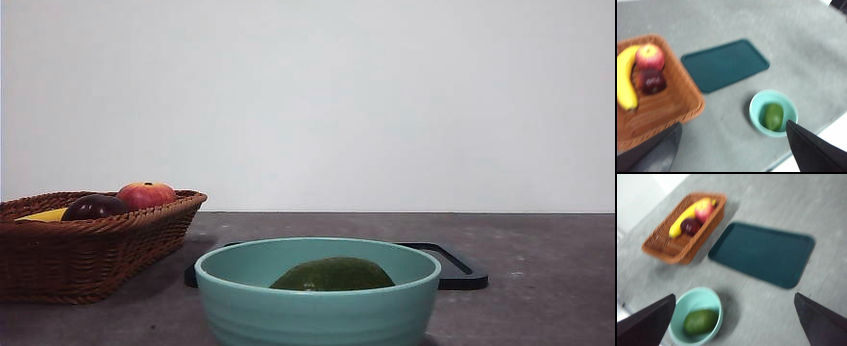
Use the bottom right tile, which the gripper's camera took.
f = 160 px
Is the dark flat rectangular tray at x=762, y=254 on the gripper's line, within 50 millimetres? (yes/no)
no
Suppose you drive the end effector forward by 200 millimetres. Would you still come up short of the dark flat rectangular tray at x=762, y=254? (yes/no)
yes
